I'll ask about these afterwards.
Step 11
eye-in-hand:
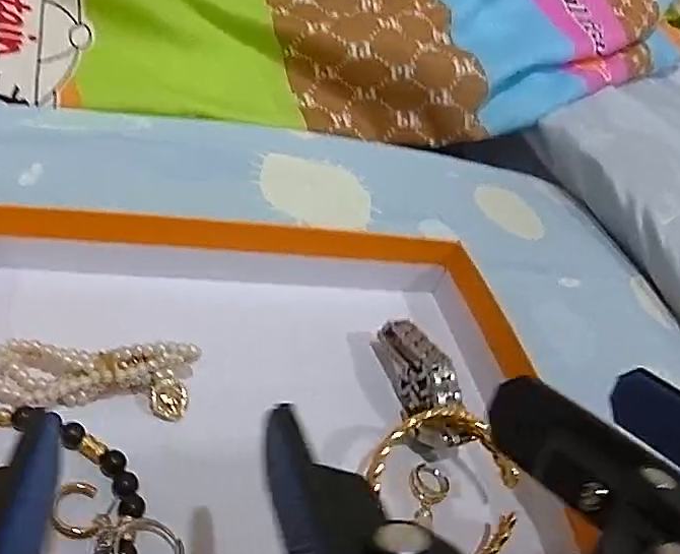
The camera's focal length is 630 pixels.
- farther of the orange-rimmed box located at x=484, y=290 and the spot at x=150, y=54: spot at x=150, y=54
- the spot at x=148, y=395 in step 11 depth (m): 0.202
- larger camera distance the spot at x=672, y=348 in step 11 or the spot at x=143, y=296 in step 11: spot at x=672, y=348 in step 11
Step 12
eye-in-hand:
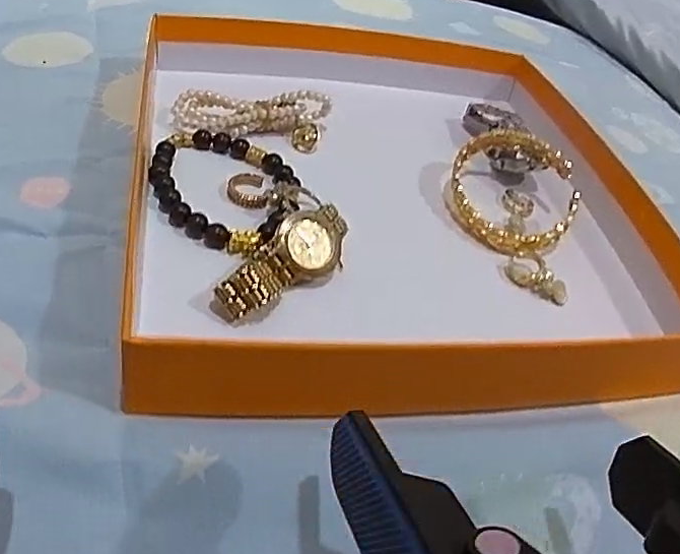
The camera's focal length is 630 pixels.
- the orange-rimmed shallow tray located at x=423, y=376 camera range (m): 0.165
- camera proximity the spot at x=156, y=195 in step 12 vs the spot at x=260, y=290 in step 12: spot at x=260, y=290 in step 12
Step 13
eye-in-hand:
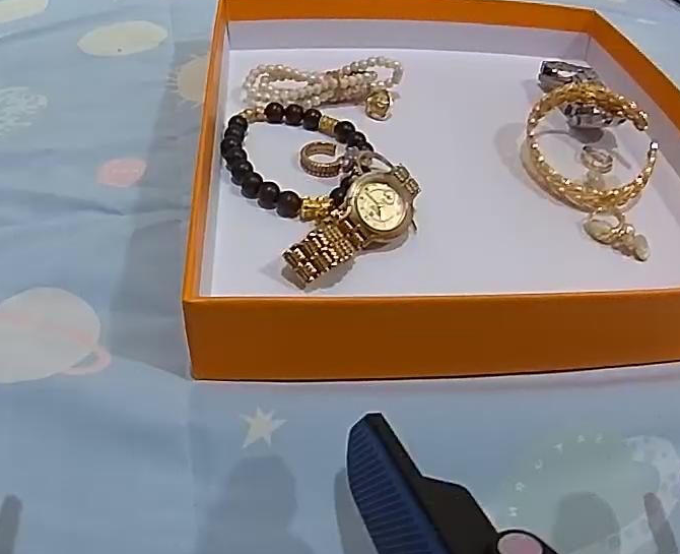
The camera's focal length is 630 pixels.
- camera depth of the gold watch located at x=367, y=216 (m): 0.200
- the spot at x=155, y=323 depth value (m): 0.176
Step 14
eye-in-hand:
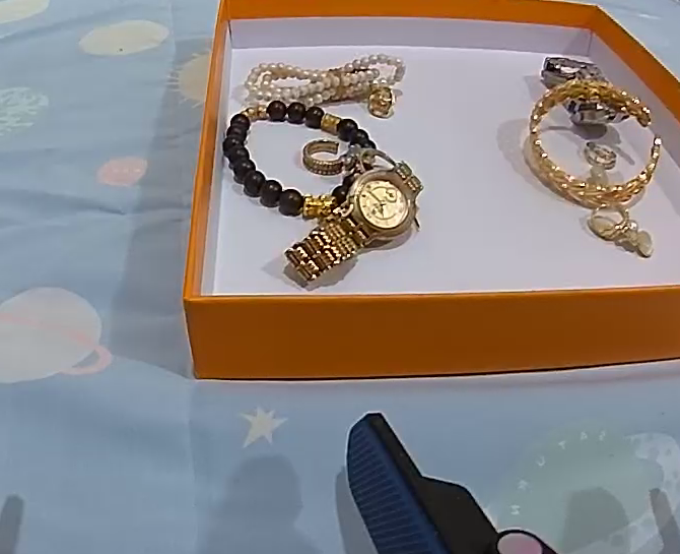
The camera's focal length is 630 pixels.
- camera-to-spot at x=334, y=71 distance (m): 0.265
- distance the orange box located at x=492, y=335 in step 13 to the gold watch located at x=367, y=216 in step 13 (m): 0.062
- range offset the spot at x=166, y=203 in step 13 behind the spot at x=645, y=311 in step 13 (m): 0.055
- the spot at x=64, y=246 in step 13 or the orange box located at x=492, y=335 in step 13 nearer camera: orange box located at x=492, y=335 in step 13
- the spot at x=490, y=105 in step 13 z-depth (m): 0.282
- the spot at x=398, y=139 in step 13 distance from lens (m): 0.254
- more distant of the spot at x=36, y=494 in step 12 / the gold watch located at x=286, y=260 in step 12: gold watch located at x=286, y=260 in step 12
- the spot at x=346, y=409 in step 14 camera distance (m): 0.161
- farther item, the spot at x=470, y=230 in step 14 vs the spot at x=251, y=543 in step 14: spot at x=470, y=230 in step 14
